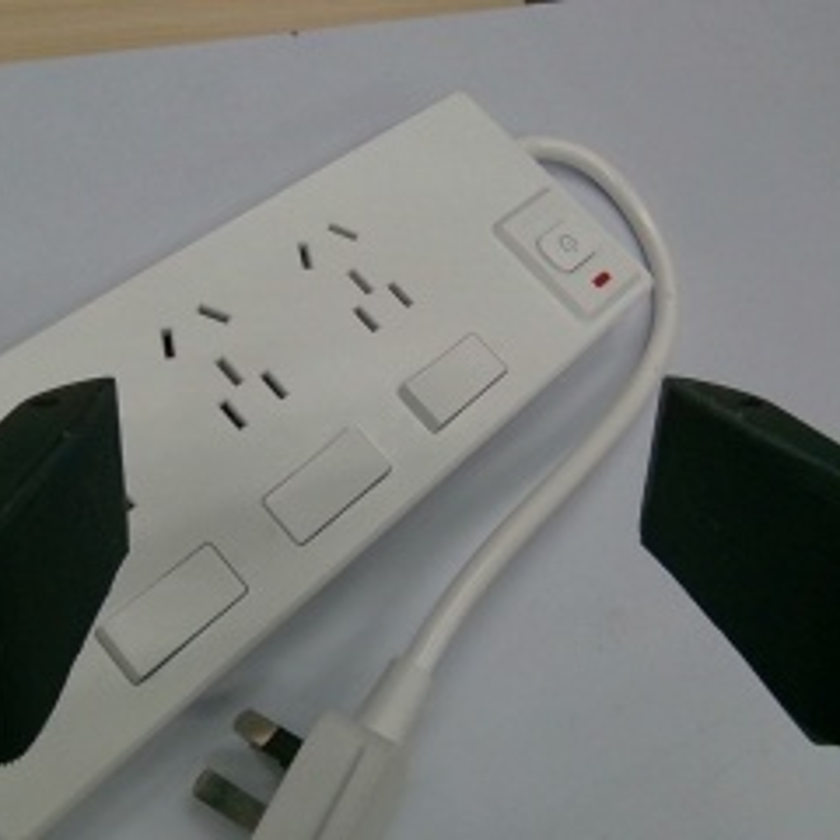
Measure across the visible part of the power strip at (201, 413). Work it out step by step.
True span ~ 8.4 cm
Opposite edges: (101, 299), (339, 570)
Span in pixels = sqrt((339 - 101)**2 + (570 - 299)**2) = 361 px
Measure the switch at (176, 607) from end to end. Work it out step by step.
True span ~ 2.9 cm
Opposite edges: (113, 660), (226, 566)
Span in pixels = sqrt((226 - 113)**2 + (660 - 566)**2) = 147 px
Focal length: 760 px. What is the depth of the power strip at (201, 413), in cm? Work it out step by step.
Depth = focal length * true span / span in pixels = 760 * 8.4 / 361 = 17.7 cm
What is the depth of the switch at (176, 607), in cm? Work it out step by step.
Depth = focal length * true span / span in pixels = 760 * 2.9 / 147 = 15.0 cm
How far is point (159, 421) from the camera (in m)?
0.171
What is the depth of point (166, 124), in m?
0.236
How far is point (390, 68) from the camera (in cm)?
26.5
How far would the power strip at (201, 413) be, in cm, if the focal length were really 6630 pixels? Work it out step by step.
Depth = focal length * true span / span in pixels = 6630 * 8.4 / 361 = 154.3 cm
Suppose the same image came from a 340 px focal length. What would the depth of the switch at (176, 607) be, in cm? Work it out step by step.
Depth = focal length * true span / span in pixels = 340 * 2.9 / 147 = 6.7 cm
